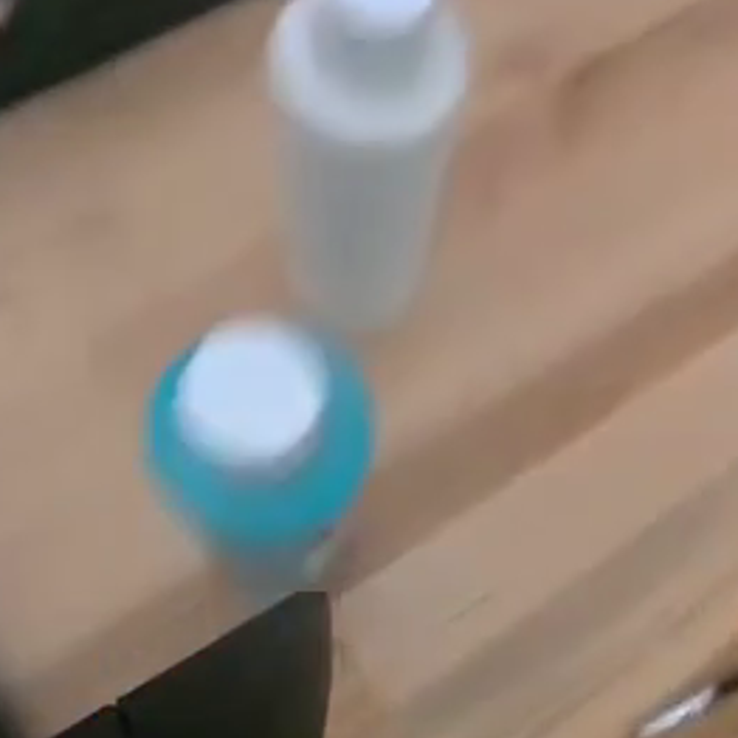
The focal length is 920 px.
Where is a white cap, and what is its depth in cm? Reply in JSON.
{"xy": [254, 381], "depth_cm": 17.1}
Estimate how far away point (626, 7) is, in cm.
39.8
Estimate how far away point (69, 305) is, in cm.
33.2
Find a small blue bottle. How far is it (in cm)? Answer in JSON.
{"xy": [260, 438], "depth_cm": 17.1}
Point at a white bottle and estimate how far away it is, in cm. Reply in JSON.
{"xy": [367, 43], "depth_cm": 20.1}
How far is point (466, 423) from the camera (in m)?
0.347
